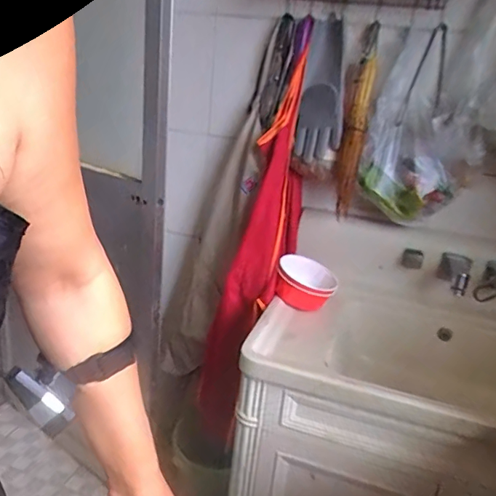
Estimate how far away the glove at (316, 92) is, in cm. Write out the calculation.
Endpoints: (335, 19), (313, 162)
True size ~ 34.7 cm
Apparent size = sqrt((335 - 313)**2 + (162 - 19)**2) = 145 px
Focal length ~ 480 px
Distance = focal length * true size / apparent size = 480 * 34.7 / 145 = 114.9 cm
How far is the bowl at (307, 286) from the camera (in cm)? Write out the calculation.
Endpoints: (276, 284), (337, 284)
True size ~ 14.4 cm
Apparent size = 337 - 276 = 61 px
Distance = focal length * true size / apparent size = 480 * 14.4 / 61 = 113.3 cm
